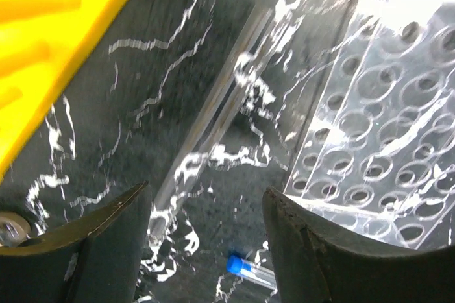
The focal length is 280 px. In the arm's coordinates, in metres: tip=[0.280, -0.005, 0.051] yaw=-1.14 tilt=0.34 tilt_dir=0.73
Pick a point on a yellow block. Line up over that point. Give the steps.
Yellow block: at (18, 43)
Going straight down, the gripper lands at: (210, 156)
Error right in the picture ≈ -0.092 m
Error up in the picture ≈ 0.070 m
Picture right, in the arm's axes = (cos(yaw), sin(yaw)) = (cos(-1.14), sin(-1.14)) = (0.418, -0.909)
Picture up, in the arm's axes = (-sin(yaw), cos(yaw)) = (0.909, 0.418)
Move = error right × picture right + error up × picture up = -0.092 × (0.418, -0.909) + 0.070 × (0.909, 0.418) = (0.025, 0.113) m
New position = tip + move = (0.280, -0.005) + (0.025, 0.113) = (0.305, 0.108) m
Length of the move = √(0.025² + 0.113²) = 0.116 m
Lined up to begin with (within 0.02 m)? 0.116 ≥ 0.02, so no
